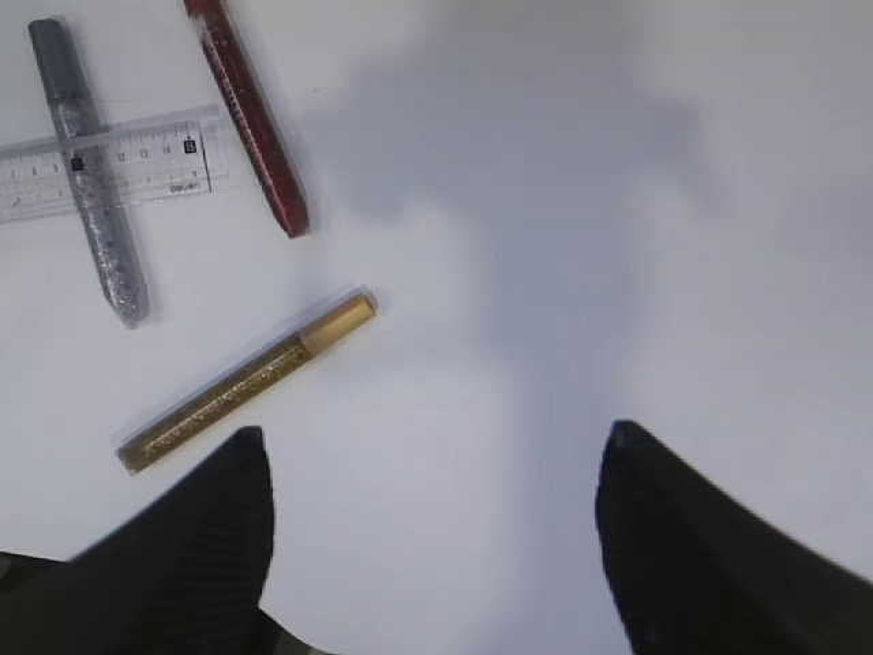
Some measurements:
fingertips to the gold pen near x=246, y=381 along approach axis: 0.152 metres.
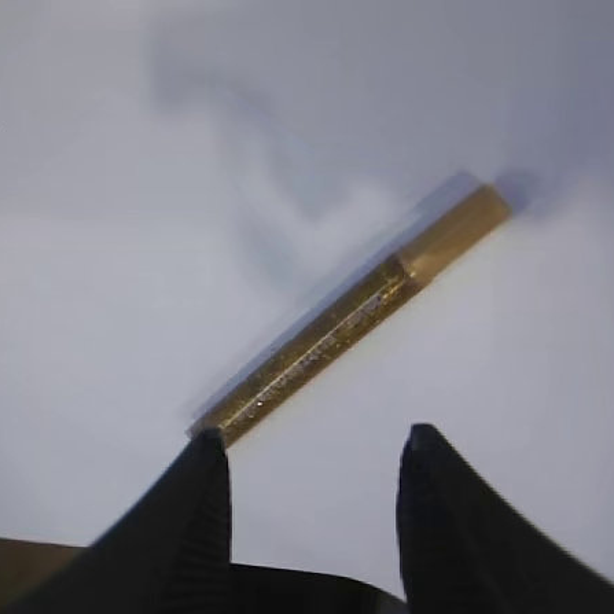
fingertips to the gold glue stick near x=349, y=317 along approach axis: 0.088 metres.
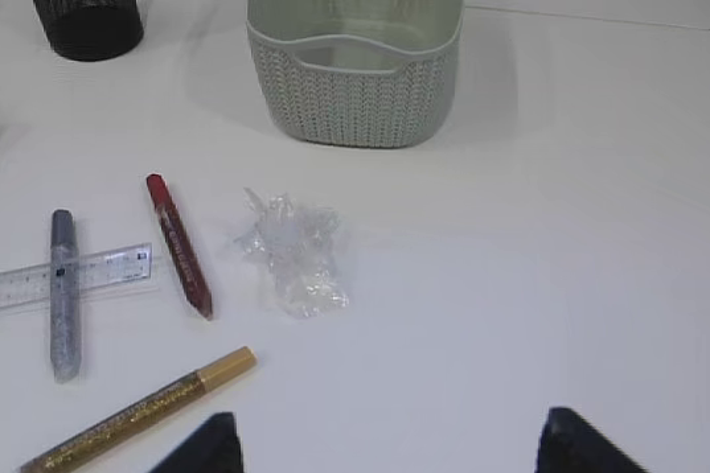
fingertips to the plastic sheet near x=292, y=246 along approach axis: 0.316 metres.
